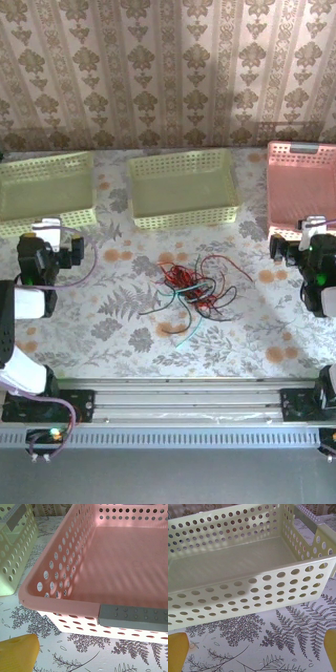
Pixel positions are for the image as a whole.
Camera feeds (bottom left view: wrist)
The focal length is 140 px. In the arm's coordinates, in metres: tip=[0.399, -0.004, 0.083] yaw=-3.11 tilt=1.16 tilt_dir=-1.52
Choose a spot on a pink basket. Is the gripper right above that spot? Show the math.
Pink basket: pixel (62, 574)
Going straight down, the gripper lands at: (108, 664)
Error right in the image ~ -0.053 m
Error up in the image ~ 0.089 m
Image right, in the arm's axes = (cos(yaw), sin(yaw)) = (cos(-3.11), sin(-3.11)) = (-1.000, -0.032)
Image up, in the arm's axes = (-sin(yaw), cos(yaw)) = (0.032, -1.000)
Move = error right * image right + error up * image up = -0.053 * (-1.000, -0.032) + 0.089 * (0.032, -1.000) = (0.056, -0.087) m
Target = tip + move = (0.399, -0.004) + (0.056, -0.087) = (0.455, -0.091) m
Length of the move = sqrt(0.056**2 + (-0.087)**2) = 0.103 m
Lined up (within 0.02 m)? 0.103 >= 0.02, so no
